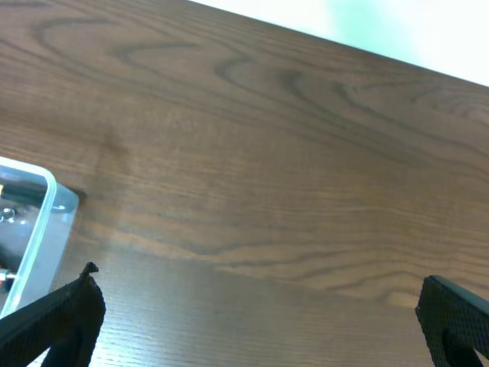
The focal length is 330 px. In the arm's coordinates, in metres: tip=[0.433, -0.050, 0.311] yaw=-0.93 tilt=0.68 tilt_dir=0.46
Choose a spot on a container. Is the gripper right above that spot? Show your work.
Container: pixel (38, 240)
Where the gripper would land: (219, 270)
Error right in the picture ≈ -0.167 m
Error up in the picture ≈ 0.026 m
Picture right, in the arm's axes = (cos(yaw), sin(yaw)) = (cos(-0.93), sin(-0.93)) = (0.598, -0.802)
Picture up, in the arm's axes = (-sin(yaw), cos(yaw)) = (0.802, 0.598)
Move = error right * picture right + error up * picture up = -0.167 * (0.598, -0.802) + 0.026 * (0.802, 0.598) = (-0.079, 0.149) m
Goal = tip + move = (0.433, -0.050) + (-0.079, 0.149) = (0.354, 0.099) m
Distance to move = sqrt((-0.079)^2 + 0.149^2) = 0.169 m
Lined up (within 0.02 m)? 0.169 >= 0.02, so no
